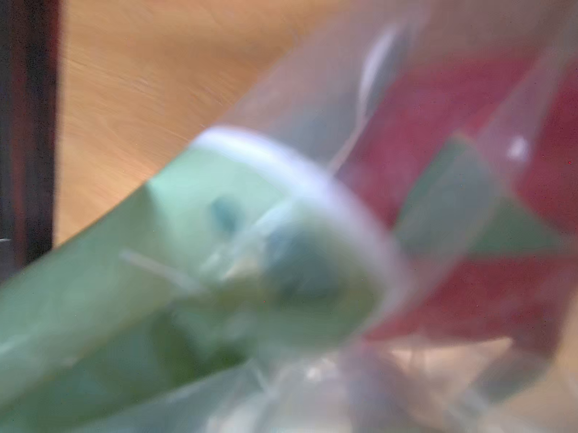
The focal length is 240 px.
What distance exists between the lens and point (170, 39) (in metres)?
0.224

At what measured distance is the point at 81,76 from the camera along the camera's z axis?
0.305 meters

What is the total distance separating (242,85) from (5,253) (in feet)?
1.856

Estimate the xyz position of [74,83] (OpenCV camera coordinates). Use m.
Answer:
(-0.297, -0.171, 0.314)

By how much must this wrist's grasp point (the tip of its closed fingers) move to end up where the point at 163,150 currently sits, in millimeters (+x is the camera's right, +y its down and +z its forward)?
(-125, -114, 149)

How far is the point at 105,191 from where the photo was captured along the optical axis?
1.001 feet

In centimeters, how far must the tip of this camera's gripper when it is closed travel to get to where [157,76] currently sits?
26.6

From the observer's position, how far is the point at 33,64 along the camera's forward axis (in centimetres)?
35.7

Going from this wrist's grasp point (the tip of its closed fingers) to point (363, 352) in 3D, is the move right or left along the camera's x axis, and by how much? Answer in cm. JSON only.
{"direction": "right", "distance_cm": 5.6}

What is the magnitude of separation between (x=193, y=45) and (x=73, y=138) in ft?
0.857

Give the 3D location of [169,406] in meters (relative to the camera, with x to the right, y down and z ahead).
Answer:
(-0.033, 0.049, 0.065)

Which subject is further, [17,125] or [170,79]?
[17,125]

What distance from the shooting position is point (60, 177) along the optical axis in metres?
0.367

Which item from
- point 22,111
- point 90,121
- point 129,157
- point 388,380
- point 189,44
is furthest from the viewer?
point 22,111

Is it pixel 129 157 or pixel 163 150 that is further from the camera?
pixel 129 157

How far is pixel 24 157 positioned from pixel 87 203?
0.194 metres

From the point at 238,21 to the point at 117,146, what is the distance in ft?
0.667

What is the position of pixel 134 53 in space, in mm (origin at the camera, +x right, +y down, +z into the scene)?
(-168, -165, 250)

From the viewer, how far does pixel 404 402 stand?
0.164 m

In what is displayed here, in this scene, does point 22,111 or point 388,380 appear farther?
point 22,111

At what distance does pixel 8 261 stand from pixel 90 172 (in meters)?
0.311

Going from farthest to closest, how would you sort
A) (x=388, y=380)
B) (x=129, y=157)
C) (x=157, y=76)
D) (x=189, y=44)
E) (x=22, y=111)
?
(x=22, y=111) → (x=129, y=157) → (x=157, y=76) → (x=189, y=44) → (x=388, y=380)

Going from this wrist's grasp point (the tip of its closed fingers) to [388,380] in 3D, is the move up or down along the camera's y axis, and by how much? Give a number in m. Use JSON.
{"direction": "down", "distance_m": 0.052}

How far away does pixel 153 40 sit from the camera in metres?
0.234

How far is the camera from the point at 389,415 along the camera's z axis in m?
0.064

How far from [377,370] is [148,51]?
33.5 cm

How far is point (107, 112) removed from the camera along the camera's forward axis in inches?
11.19
